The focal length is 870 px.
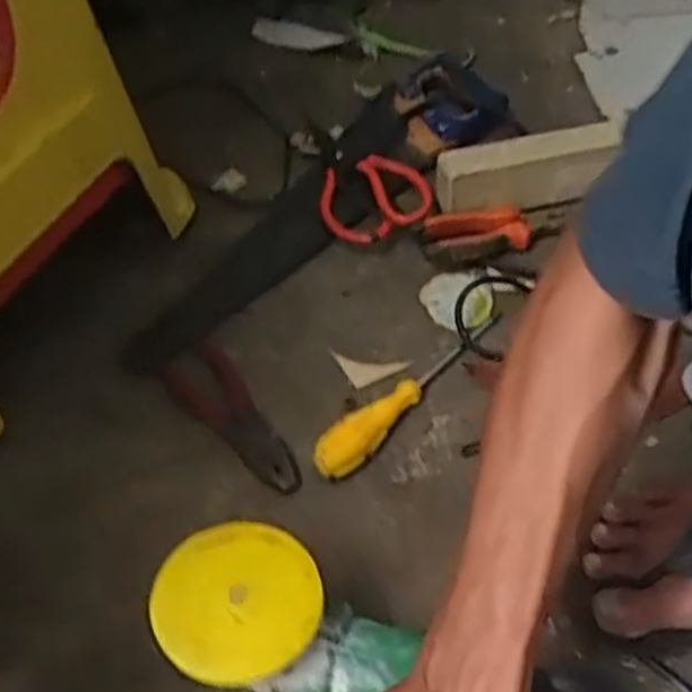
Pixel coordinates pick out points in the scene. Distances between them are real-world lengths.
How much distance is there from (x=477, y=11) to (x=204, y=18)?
32.6 centimetres

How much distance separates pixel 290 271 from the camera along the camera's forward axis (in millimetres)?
797

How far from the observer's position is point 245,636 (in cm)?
47.2

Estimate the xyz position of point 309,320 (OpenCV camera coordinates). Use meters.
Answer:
(-0.031, -0.021, 0.756)

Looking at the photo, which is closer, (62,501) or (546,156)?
(62,501)

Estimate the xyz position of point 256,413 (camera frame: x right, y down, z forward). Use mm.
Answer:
(-70, 53, 691)

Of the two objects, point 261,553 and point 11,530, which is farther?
point 11,530

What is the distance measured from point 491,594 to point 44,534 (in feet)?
1.162

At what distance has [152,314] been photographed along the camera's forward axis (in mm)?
732

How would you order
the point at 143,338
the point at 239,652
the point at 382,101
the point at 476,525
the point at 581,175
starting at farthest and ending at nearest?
the point at 382,101, the point at 581,175, the point at 143,338, the point at 239,652, the point at 476,525

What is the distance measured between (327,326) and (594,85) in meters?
0.442

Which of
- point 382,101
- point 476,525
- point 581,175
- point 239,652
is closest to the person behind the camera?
point 476,525

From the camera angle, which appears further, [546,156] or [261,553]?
[546,156]

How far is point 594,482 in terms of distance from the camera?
40.1cm

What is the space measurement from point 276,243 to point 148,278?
0.412 ft

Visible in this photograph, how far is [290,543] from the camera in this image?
501mm

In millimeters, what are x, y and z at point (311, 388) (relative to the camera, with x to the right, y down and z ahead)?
(-27, 34, 702)

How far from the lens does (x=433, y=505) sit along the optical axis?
643 millimetres

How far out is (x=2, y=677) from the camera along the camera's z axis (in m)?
0.566

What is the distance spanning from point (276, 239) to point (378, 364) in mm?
175

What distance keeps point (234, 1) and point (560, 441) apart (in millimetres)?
846

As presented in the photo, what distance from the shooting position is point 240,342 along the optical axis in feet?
2.377

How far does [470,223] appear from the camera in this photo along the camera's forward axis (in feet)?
2.596
